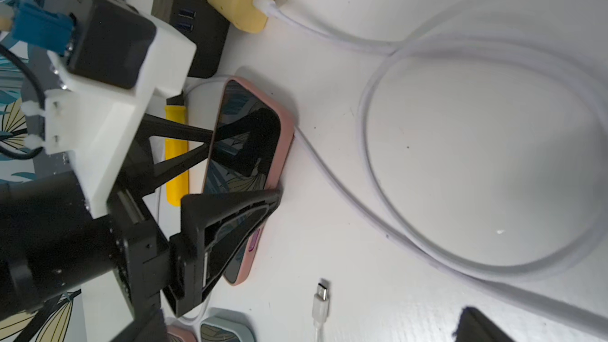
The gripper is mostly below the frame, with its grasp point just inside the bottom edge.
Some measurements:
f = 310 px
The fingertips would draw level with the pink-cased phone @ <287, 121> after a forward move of 12.5cm.
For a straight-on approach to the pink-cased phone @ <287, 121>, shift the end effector 1.7cm to the left and 1.3cm up.
